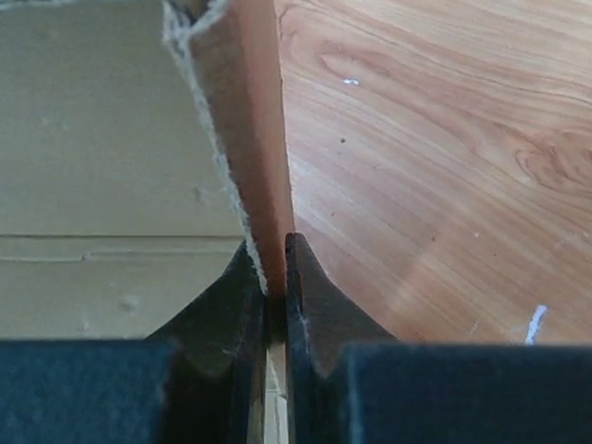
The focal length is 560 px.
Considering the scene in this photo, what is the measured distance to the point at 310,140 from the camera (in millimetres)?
316

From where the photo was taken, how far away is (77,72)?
0.452ft

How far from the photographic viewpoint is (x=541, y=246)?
9.71 inches

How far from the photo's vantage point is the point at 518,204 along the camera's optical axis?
253 millimetres

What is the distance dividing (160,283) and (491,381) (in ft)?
0.650

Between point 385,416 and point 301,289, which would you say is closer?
point 385,416

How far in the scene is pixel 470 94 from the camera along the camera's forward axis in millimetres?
270

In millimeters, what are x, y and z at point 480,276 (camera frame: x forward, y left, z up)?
(259, -84, -24)

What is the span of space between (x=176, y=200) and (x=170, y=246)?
0.103 feet

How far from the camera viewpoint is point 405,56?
290 millimetres

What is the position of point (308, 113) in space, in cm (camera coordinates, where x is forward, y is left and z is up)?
(31.9, -0.7, 6.3)

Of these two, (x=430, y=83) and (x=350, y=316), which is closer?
(x=350, y=316)

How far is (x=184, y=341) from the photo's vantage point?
0.261ft

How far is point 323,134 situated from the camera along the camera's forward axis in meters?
0.312

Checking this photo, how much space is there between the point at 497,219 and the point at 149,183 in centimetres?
16.0

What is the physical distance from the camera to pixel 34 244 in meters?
0.221

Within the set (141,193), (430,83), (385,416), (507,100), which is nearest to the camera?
(385,416)

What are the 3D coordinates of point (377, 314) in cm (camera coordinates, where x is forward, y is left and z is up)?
(28.4, -4.1, -4.6)

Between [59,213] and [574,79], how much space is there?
22.5 cm

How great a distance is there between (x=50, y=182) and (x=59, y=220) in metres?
0.028

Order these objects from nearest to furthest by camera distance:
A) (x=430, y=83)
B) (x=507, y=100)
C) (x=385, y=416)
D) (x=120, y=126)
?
(x=385, y=416) < (x=120, y=126) < (x=507, y=100) < (x=430, y=83)

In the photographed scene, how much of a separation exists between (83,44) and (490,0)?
214 millimetres

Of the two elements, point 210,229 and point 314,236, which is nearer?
point 210,229
